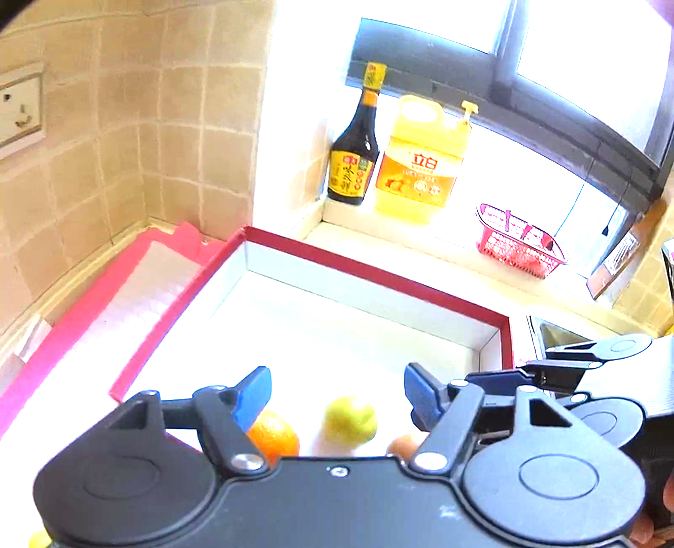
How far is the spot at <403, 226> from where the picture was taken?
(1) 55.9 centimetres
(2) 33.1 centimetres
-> (1) 55.9 centimetres
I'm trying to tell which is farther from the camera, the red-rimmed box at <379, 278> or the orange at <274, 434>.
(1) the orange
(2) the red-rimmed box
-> (2) the red-rimmed box
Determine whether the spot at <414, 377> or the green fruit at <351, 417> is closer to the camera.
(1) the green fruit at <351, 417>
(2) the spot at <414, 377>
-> (2) the spot at <414, 377>
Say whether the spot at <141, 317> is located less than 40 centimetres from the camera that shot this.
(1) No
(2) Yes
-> (2) Yes
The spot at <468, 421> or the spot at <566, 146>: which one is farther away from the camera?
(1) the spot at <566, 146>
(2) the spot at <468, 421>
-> (1) the spot at <566, 146>
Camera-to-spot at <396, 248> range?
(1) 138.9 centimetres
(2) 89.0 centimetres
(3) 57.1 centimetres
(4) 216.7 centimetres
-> (3) 57.1 centimetres
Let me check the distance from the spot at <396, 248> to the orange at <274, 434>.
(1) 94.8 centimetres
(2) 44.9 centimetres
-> (2) 44.9 centimetres
